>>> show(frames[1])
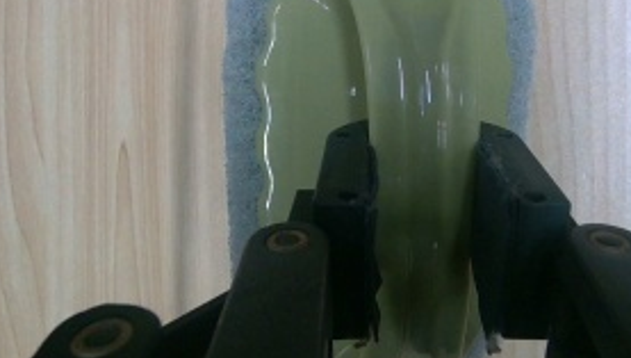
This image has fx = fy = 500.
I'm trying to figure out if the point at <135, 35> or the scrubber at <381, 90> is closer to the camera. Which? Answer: the scrubber at <381, 90>
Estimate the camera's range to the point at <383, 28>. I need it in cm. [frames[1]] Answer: 9.3 cm
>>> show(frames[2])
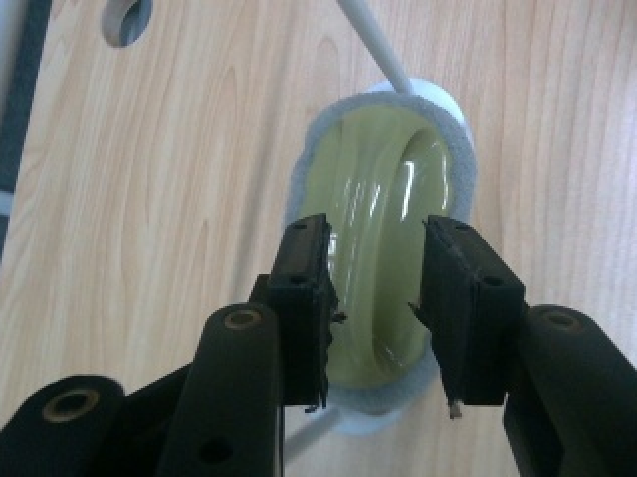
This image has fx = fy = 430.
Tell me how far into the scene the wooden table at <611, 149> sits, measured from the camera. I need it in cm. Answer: 18.7 cm
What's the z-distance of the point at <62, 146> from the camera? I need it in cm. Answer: 33.0 cm
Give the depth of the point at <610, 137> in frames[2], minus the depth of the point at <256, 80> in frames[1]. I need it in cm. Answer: 7.0 cm
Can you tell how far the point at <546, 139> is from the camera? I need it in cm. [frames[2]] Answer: 19.8 cm
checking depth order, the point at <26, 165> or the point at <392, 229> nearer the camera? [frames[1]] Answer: the point at <392, 229>
